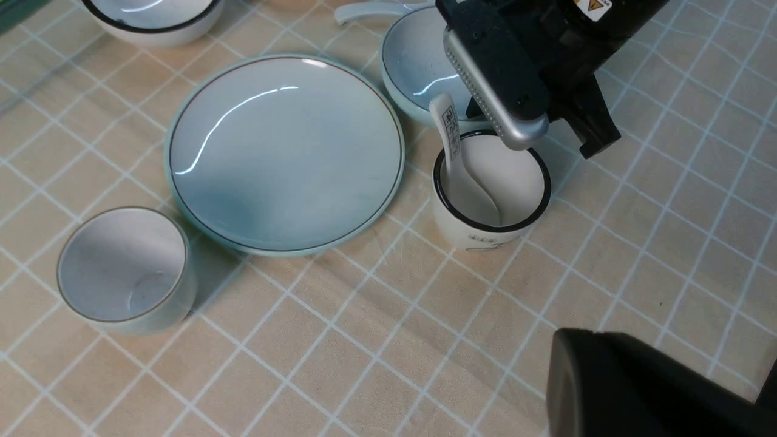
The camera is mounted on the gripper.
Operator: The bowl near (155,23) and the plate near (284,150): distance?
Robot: 6.1 inches
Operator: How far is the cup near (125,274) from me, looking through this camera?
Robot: 14.5 inches
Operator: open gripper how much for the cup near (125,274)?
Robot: 2.9 inches
